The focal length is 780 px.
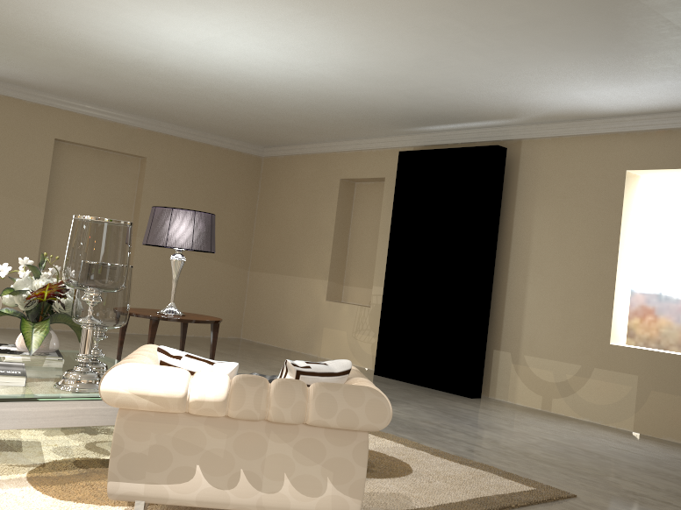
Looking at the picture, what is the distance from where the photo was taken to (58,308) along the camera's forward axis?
143 inches

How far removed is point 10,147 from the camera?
24.9ft

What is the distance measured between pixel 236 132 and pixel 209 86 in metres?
2.14

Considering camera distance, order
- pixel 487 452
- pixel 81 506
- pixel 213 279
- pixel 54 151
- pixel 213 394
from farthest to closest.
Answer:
1. pixel 213 279
2. pixel 54 151
3. pixel 487 452
4. pixel 81 506
5. pixel 213 394

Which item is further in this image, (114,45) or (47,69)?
(47,69)

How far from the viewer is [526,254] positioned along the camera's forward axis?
6546 millimetres

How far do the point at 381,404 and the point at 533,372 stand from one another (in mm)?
4363

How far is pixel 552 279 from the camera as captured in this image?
6.33 m

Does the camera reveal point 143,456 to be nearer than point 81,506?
Yes

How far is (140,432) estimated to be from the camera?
2263 millimetres

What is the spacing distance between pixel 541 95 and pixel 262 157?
4.60 meters

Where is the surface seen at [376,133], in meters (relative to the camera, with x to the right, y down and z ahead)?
(0.36, -1.23, 7.83)

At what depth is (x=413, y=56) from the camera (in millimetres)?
5055

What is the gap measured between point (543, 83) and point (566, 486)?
2.80 m

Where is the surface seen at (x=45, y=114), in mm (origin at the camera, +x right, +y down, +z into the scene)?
(-2967, -1416, 7779)

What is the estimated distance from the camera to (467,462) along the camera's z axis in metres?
3.99

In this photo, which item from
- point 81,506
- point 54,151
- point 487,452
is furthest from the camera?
point 54,151

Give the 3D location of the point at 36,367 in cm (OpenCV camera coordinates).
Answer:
(-176, 65, 452)

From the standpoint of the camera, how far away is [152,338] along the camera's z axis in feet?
15.7

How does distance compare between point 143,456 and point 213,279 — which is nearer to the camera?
point 143,456

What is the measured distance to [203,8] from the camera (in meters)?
4.59

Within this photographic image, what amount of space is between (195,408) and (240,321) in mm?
7290

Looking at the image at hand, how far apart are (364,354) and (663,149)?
3.51 metres
